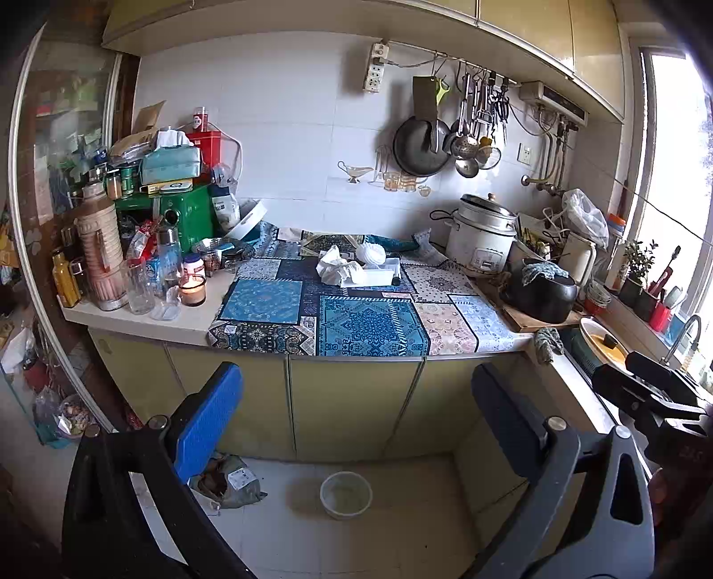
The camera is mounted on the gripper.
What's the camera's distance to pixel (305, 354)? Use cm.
Around 57.2 cm.
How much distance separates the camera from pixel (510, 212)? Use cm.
Its depth is about 82.7 cm.
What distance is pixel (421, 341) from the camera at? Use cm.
Looks like 60.0 cm.
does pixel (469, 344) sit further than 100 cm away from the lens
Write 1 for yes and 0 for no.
0
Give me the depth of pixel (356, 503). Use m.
The depth is 0.795 m.
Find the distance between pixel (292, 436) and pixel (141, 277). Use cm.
My estimate is 66.6 cm.
